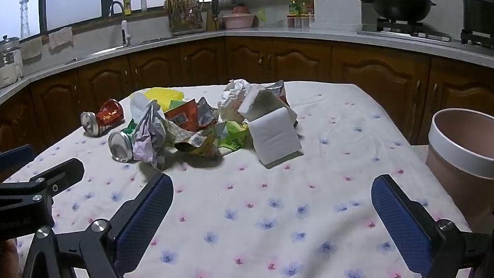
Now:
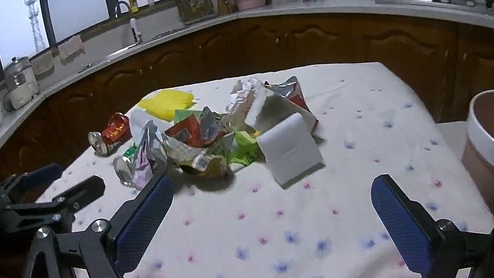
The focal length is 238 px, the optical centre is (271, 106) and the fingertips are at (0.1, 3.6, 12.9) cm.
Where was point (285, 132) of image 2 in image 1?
[272, 121]
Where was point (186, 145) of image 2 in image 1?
[181, 128]
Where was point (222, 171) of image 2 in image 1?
[213, 152]
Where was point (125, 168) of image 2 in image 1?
[121, 142]
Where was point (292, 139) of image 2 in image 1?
[277, 127]
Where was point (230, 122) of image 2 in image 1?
[221, 115]
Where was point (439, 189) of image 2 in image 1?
[400, 175]
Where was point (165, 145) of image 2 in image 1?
[166, 121]
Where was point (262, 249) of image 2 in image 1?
[249, 211]
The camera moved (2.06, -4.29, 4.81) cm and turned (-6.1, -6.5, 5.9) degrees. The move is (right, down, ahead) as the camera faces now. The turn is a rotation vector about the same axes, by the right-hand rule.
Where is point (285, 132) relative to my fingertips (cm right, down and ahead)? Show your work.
Match in image 1: (272, 121)
Lens distortion: small
Without the rotation = (272, 121) rotated by (6.1, 6.5, -5.9) degrees = (299, 94)
Shift in y = 94 − 132 = -38 px
Pixels from centre = 94 − 106 = -12 px
Depth = (focal length × move down − pixels from centre × move ahead) ÷ shift = (238 × (-4.29) − (-12) × 4.81) ÷ (-38) = (-1021.02 − (-57.72)) ÷ (-38) = -963.3 ÷ (-38) = 25.3 cm
Right of the camera = (x − centre x) × depth ÷ focal length = (285 − 271) × 25.3 ÷ 238 = 1.5 cm
Down from the camera = (y − centre y) × depth ÷ focal length = (132 − 106) × 25.3 ÷ 238 = 2.8 cm
From the fingertips = (right, down, depth) − fingertips = (1.5, 2.8, 25.3) − (0.1, 3.6, 12.9) = (1.4, -0.8, 12.4) cm
Would closing now pinch that exact spot? no
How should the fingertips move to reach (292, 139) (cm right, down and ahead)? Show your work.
Match in image 1: (277, 127)
Lens distortion: small
Without the rotation = (277, 127) rotated by (6.1, 6.5, -5.9) degrees = (305, 100)
Shift in y = 100 − 139 = -39 px
Pixels from centre = 100 − 106 = -6 px
Depth = (focal length × move down − pixels from centre × move ahead) ÷ shift = (238 × (-4.29) − (-6) × 4.81) ÷ (-39) = (-1021.02 − (-28.86)) ÷ (-39) = -992.16 ÷ (-39) = 25.4 cm
Right of the camera = (x − centre x) × depth ÷ focal length = (292 − 271) × 25.4 ÷ 238 = 2.2 cm
Down from the camera = (y − centre y) × depth ÷ focal length = (139 − 106) × 25.4 ÷ 238 = 3.5 cm
From the fingertips = (right, down, depth) − fingertips = (2.2, 3.5, 25.4) − (0.1, 3.6, 12.9) = (2.1, -0.1, 12.5) cm
Would closing now pinch that exact spot? no
